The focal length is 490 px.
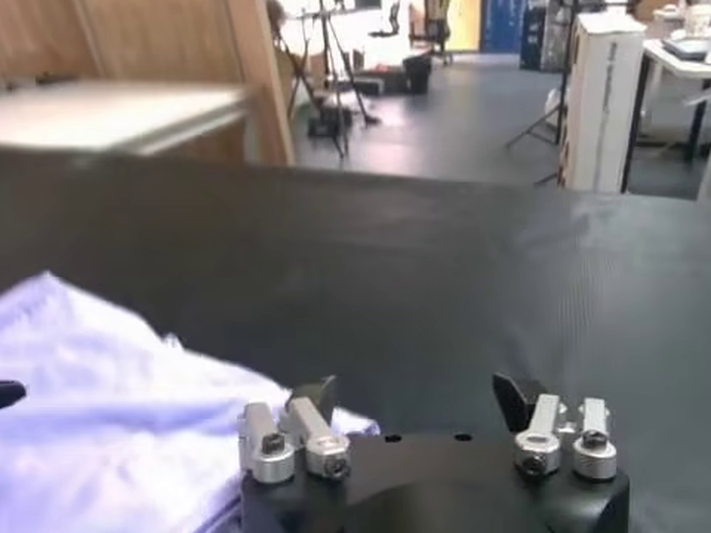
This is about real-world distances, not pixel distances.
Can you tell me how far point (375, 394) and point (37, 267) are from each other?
349 millimetres

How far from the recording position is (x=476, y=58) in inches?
254.10

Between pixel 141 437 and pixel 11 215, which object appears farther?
pixel 11 215

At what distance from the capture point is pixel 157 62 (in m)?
1.580

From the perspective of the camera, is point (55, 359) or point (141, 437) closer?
point (141, 437)

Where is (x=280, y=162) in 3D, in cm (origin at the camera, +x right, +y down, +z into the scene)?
(-18.1, -25.7, 123.0)

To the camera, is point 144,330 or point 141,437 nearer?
point 141,437

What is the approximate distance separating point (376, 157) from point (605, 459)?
3.236 m

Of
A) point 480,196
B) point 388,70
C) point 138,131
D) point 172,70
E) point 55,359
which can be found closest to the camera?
point 55,359

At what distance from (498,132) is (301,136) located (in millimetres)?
1499

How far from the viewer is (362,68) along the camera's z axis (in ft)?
16.629

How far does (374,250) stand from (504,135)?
11.010 ft

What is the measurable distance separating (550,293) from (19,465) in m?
0.314

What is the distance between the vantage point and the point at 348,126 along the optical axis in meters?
4.049

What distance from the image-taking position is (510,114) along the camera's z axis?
399.5cm

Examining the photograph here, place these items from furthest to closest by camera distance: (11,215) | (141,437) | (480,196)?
1. (11,215)
2. (480,196)
3. (141,437)

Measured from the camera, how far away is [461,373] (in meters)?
0.284

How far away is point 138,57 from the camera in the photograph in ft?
5.208

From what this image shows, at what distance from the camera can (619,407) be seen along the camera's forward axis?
248 millimetres

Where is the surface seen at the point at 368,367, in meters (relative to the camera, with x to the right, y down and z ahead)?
(0.008, 0.061, 0.297)

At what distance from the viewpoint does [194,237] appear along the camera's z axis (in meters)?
0.480

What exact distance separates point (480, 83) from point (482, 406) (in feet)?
18.090

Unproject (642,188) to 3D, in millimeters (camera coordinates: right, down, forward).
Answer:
(1496, -406, 2433)
